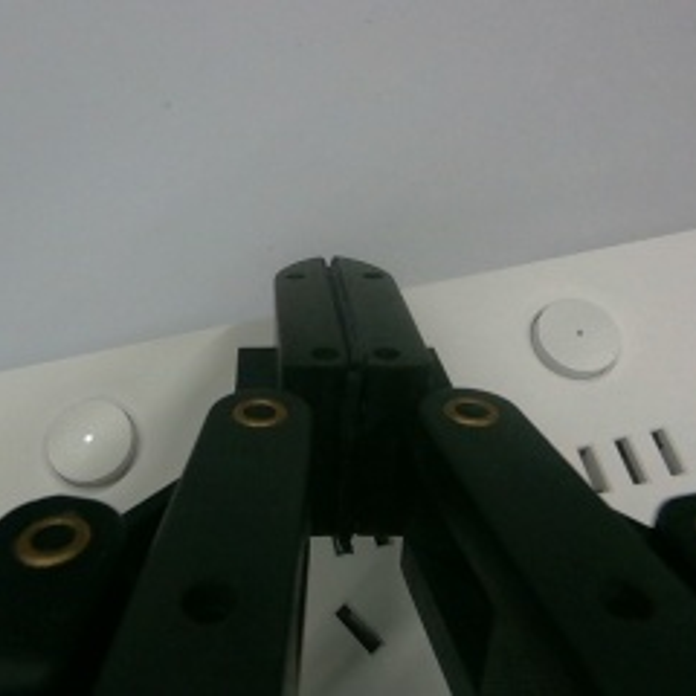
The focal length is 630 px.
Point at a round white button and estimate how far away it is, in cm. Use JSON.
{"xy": [575, 334], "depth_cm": 11.1}
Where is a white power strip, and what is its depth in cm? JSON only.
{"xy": [691, 352], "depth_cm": 11.1}
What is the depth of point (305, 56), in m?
0.19
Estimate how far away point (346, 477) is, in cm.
8.4
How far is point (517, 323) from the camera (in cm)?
11.5
